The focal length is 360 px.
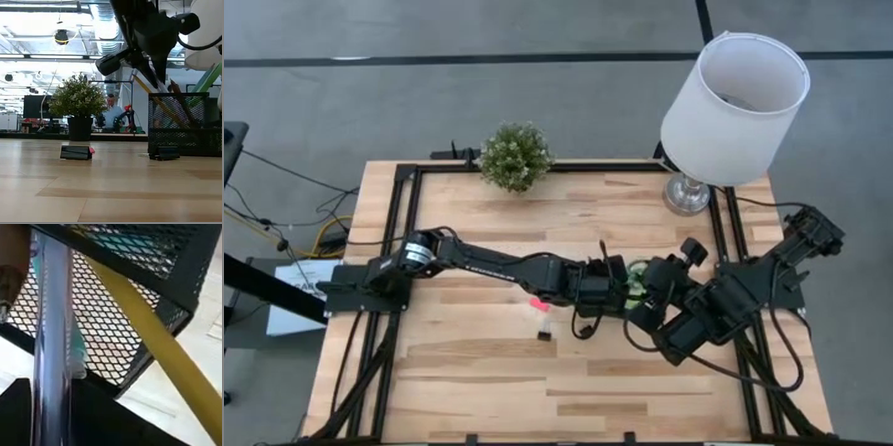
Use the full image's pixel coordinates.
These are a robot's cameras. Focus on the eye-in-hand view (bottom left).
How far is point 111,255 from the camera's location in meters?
0.107

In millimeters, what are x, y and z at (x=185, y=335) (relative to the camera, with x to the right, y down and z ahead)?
(44, 0, 240)

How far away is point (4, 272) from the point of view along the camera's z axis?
0.097m

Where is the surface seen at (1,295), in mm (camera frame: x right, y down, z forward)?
(-30, -11, 96)

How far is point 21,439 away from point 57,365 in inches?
1.21

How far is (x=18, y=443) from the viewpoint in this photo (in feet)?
0.212

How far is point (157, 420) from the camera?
0.318 m

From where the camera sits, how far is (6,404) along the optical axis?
0.266 ft

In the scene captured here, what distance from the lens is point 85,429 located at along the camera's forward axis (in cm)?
8.2

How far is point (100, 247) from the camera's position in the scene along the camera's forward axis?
4.20 inches

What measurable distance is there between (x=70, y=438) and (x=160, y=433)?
0.032 metres

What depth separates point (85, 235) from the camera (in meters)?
0.109

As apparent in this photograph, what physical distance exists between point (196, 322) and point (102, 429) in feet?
0.543

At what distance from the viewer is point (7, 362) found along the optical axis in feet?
1.152

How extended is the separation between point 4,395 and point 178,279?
0.061m

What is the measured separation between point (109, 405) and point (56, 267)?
4.3cm

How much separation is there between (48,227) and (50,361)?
0.130 ft

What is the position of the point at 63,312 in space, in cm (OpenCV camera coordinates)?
(-1.3, -0.6, 10.0)
